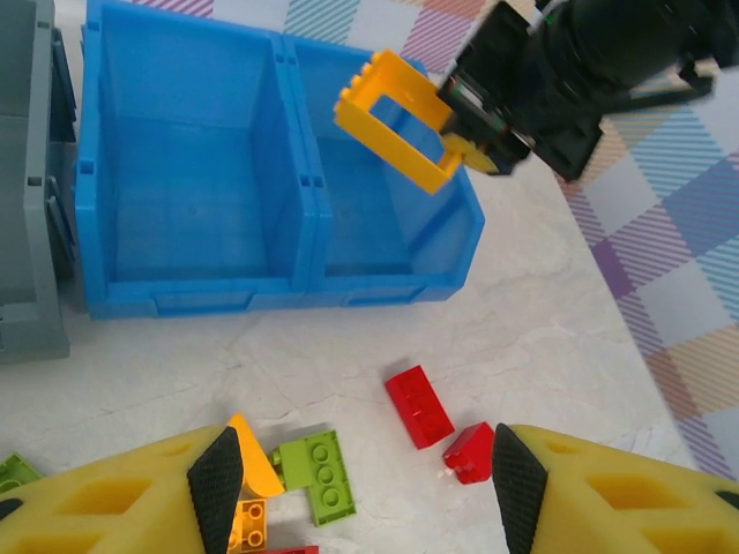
1. If I crop a thin strip at a time from the left side, which of the red lego @ 422,412 or the green brick @ 21,473 stays in the picture longer?
the red lego
2. If the image centre were the origin and the x-axis pointed right, would the green brick @ 21,473's x value be positive or negative?
negative
